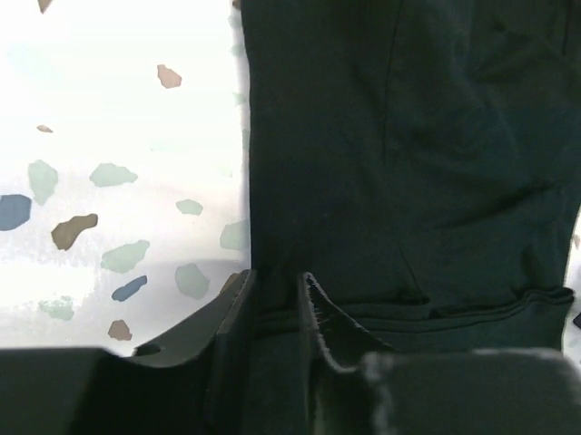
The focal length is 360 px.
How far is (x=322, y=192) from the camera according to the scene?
0.577 feet

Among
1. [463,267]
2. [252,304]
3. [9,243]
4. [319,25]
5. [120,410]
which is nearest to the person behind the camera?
[120,410]

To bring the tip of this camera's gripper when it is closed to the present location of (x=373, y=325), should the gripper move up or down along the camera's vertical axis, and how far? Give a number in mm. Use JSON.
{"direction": "down", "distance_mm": 33}

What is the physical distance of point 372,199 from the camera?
0.613 ft

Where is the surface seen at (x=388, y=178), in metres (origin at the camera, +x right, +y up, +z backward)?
(0.050, 0.023, -0.190)

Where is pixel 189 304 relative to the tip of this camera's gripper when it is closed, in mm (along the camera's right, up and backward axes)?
(-42, -16, -18)

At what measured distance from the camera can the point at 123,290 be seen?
155 millimetres

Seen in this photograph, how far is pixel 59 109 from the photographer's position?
136 mm

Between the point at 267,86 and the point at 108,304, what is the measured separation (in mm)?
120

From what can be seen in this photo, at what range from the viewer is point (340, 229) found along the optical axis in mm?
182

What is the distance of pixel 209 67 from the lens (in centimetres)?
15.5

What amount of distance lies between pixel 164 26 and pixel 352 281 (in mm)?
148

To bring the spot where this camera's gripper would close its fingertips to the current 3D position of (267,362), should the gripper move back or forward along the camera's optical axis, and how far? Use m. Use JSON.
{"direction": "forward", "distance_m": 0.029}

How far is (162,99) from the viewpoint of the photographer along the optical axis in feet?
0.49

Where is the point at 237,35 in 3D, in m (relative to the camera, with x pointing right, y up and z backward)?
(-0.026, 0.083, -0.157)

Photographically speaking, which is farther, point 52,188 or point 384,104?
point 384,104

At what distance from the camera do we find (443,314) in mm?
214

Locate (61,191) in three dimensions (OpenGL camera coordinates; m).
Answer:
(-0.095, 0.012, -0.141)

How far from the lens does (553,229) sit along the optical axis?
24.0 centimetres

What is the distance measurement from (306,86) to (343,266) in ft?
0.30

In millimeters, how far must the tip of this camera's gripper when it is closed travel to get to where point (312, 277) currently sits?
34

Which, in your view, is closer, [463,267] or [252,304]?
[252,304]

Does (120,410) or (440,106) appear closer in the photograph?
(120,410)

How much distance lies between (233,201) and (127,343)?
0.08 meters

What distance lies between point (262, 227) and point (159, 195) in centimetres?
4.9

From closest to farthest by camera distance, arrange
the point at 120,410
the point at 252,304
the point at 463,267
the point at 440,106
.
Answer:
the point at 120,410, the point at 252,304, the point at 440,106, the point at 463,267

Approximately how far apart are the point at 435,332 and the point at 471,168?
0.326 ft
